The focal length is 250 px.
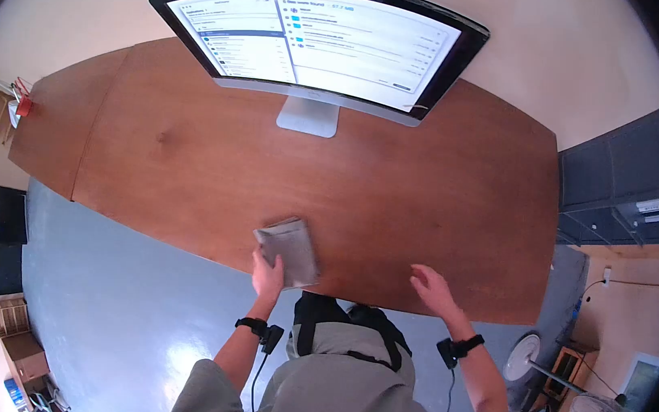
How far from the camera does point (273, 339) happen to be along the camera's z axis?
0.47 meters

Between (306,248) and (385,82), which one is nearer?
(385,82)

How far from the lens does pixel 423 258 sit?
63.4cm

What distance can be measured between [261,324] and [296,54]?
556 mm

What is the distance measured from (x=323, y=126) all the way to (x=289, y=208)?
0.25 m

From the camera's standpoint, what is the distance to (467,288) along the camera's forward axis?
0.62 m

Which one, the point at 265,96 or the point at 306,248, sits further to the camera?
the point at 265,96

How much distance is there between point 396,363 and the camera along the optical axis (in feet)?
1.35

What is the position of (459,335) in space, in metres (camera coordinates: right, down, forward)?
(0.262, 0.251, 0.393)

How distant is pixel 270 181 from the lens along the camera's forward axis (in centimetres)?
67.6

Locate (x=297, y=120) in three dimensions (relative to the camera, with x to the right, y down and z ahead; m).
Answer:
(-0.090, -0.249, 0.686)

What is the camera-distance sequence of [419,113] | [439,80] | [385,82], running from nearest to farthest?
[439,80]
[385,82]
[419,113]

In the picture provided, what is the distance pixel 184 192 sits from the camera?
68.0 cm

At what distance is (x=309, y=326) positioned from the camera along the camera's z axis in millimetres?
501

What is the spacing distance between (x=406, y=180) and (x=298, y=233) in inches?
12.86

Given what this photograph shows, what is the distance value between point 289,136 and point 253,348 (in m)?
0.56

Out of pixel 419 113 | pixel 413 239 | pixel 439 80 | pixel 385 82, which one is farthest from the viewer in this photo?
pixel 413 239

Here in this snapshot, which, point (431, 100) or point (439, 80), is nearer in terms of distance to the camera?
point (439, 80)

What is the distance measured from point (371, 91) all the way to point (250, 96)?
1.290 ft

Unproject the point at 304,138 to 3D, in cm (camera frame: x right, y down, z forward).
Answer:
(-7.0, -19.4, 69.0)

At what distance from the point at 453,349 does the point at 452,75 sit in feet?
1.76

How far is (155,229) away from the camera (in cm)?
66.6

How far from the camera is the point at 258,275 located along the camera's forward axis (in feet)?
1.81
